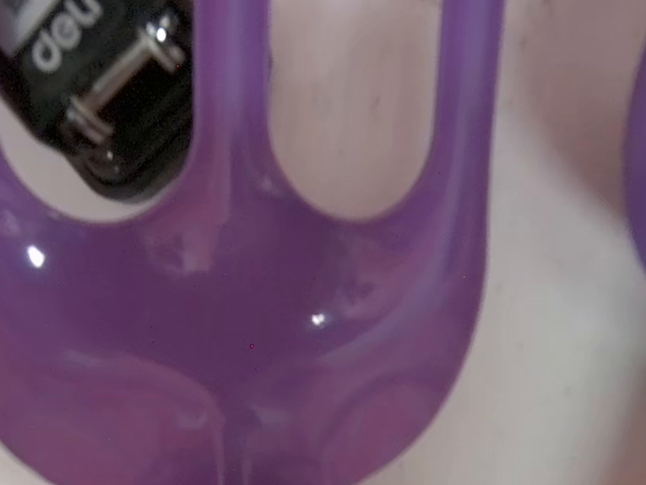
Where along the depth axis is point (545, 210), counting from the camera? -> I'd estimate 0.093 meters.
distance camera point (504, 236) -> Estimated at 0.094 meters.
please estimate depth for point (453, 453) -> Around 0.096 meters.
